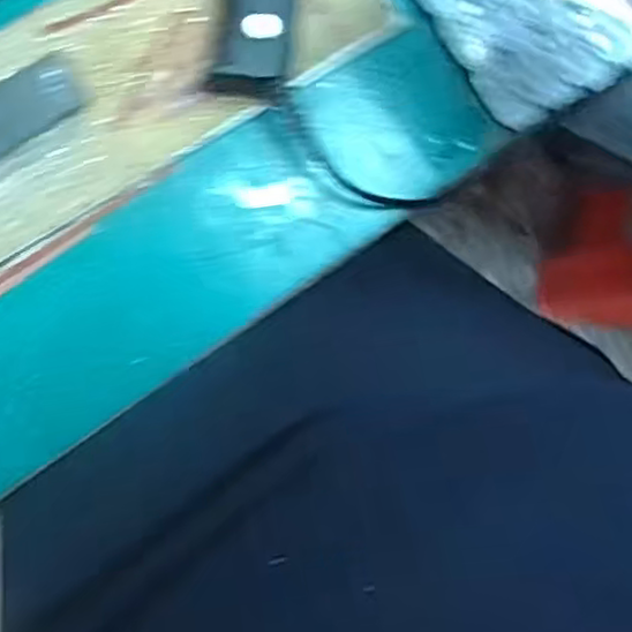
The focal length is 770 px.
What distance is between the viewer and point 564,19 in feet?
1.127

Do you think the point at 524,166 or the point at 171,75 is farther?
the point at 524,166

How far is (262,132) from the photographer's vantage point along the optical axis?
331 millimetres

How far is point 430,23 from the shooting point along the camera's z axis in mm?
342

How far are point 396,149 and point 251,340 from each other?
0.121 m

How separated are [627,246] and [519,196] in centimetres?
15.0

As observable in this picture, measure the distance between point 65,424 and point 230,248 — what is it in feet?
0.340

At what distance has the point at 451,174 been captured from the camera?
349 mm

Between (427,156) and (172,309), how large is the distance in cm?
13.3

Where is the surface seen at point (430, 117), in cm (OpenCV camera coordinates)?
(5.1, -9.0, 34.7)

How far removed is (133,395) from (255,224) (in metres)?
0.091

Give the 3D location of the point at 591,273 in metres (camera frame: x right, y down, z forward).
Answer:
(0.375, -0.066, 1.133)

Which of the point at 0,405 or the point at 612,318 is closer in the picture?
the point at 0,405

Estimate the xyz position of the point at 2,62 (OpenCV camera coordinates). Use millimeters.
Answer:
(-136, -109, 309)

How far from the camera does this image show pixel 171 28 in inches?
12.61

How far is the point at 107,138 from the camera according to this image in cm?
31.8

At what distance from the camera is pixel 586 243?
111.9 cm

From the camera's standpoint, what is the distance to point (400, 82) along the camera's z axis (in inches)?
13.50

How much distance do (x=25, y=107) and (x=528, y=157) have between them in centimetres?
91.8

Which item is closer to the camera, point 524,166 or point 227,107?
point 227,107

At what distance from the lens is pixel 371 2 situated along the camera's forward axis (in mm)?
334
